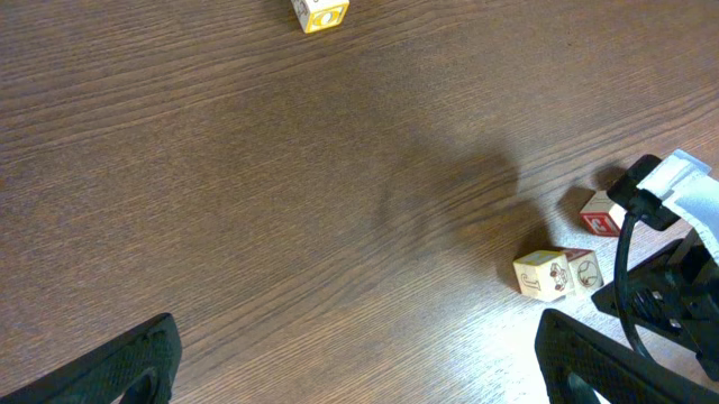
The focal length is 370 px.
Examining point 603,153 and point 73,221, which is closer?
point 73,221

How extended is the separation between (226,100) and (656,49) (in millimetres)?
423

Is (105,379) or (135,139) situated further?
(135,139)

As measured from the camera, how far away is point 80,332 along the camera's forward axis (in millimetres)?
224

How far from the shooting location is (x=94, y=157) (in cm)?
23.2

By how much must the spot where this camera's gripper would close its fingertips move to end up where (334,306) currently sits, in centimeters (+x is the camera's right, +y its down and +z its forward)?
(-1.8, 4.3, 17.2)

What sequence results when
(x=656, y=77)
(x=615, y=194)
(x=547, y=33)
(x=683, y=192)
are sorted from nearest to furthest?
(x=683, y=192)
(x=615, y=194)
(x=547, y=33)
(x=656, y=77)

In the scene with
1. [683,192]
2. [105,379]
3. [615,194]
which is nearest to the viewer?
[105,379]

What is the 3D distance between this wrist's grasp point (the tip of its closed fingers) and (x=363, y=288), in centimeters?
18.2

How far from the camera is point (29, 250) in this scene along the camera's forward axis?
0.220 m

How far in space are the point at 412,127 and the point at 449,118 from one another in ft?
0.114

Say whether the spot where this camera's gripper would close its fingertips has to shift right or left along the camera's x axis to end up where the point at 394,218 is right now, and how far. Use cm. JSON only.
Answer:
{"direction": "right", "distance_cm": 2.8}

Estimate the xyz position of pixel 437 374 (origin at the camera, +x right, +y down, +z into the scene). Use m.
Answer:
(0.061, 0.136, 0.287)

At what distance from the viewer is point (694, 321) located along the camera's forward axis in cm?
22.0

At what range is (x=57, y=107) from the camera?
22.8cm

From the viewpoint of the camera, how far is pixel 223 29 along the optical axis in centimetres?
25.7

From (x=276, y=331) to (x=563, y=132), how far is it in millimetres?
300

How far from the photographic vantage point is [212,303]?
24.6 cm

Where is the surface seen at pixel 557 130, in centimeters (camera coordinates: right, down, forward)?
(18.0, -6.6, 33.1)

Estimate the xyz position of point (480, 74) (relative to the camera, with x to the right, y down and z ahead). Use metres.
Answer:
(0.103, -0.110, 0.312)

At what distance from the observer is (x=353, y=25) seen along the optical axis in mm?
283

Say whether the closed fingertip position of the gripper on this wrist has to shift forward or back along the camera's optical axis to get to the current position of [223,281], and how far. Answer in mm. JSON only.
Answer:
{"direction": "forward", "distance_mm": 153}

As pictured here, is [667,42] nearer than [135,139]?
No

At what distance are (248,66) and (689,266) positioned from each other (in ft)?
1.048

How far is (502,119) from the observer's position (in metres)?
0.316

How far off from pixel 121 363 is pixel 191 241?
184 mm

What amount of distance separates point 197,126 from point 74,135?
2.88 inches
